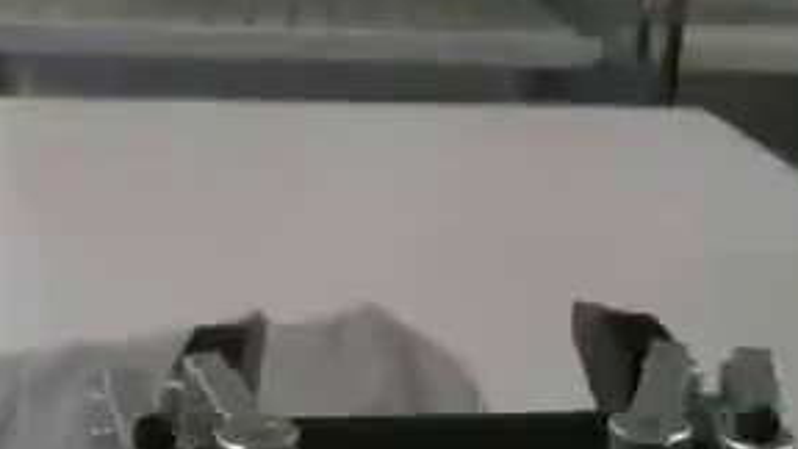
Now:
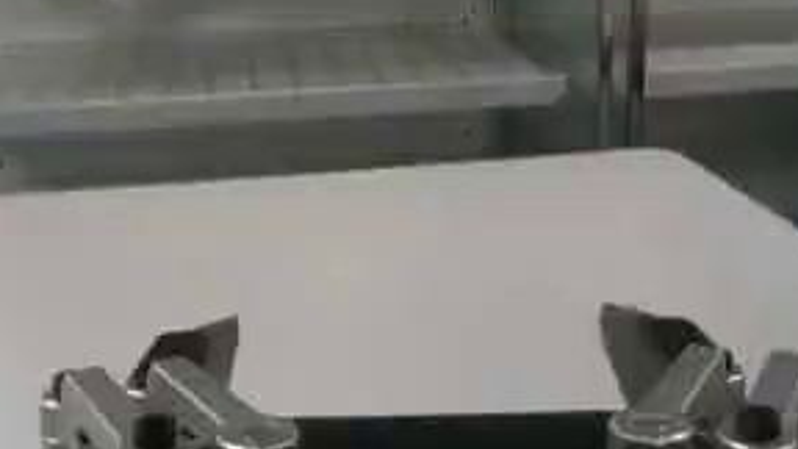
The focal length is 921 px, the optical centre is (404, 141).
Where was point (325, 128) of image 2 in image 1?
[357, 75]
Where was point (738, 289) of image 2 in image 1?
[761, 245]
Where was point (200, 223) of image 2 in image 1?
[240, 140]
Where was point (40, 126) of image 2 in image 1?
[81, 45]
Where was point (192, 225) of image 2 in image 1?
[232, 142]
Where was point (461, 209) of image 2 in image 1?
[494, 149]
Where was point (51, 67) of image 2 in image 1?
out of view
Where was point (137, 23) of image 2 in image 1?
out of view
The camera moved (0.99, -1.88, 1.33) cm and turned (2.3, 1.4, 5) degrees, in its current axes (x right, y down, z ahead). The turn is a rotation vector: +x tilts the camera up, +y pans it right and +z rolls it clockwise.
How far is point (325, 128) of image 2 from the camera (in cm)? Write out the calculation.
In image 1: (357, 75)
Lens distortion: small
Corrected for the turn = (357, 75) rotated by (-2.3, -1.4, -5) degrees = (331, 117)
Disparity in y = 117 − 128 = -11 px
Pixels from centre = 117 − 141 = -24 px
Depth = (focal length × move down − pixels from centre × move ahead) / disparity = (921 × (-1.88) − (-24) × 1.33) / (-11) = (-1731.48 − (-31.92)) / (-11) = -1699.56 / (-11) = 154.5 cm
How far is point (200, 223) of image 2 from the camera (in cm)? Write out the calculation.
In image 1: (240, 140)
Lens distortion: small
Corrected for the turn = (240, 140) rotated by (-2.3, -1.4, -5) degrees = (219, 192)
Disparity in y = 192 − 223 = -31 px
Pixels from centre = 192 − 141 = 51 px
Depth = (focal length × move down − pixels from centre × move ahead) / disparity = (921 × (-1.88) − 51 × 1.33) / (-31) = (-1731.48 − 67.83) / (-31) = -1799.31 / (-31) = 58.0 cm
